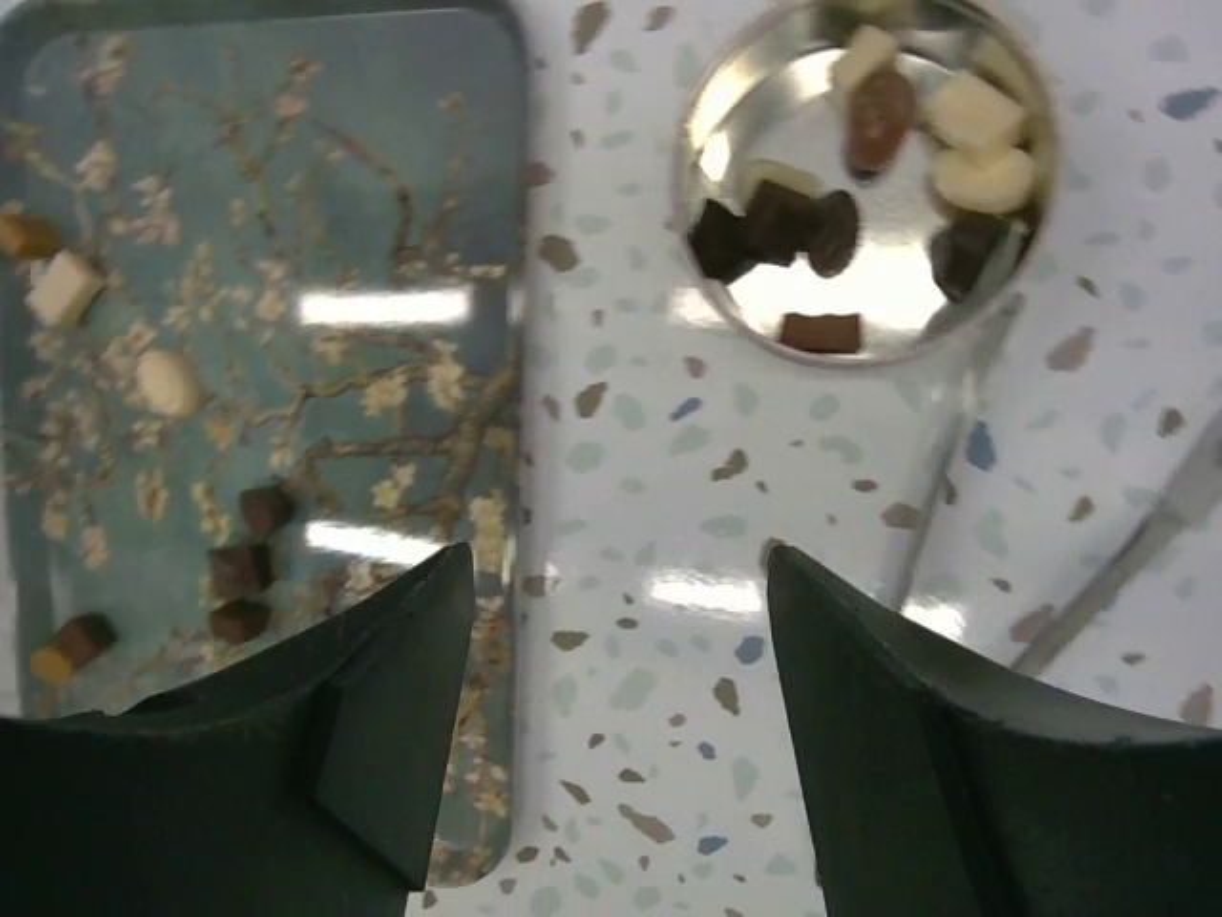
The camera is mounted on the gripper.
- Could you tell me how long the dark round chocolate near (833, 218) is in the real world in centimeters? Leave out the unit.
= 3.3
- What is the distance between the camera and the dark round chocolate near (833, 218) in centimeters? Leave out the unit.
= 30.3
- Tell me the width of the dark round chocolate near (833, 218) in the real world. Give it in centimeters. Leave out the unit.
= 2.0
